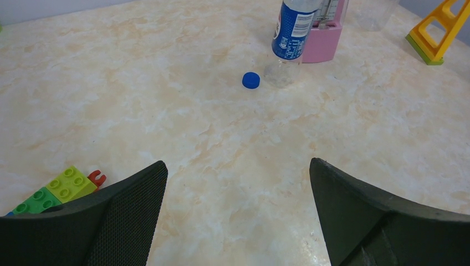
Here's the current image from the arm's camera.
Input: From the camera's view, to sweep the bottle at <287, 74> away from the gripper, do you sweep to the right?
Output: yes
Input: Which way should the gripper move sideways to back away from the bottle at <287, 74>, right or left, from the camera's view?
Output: left
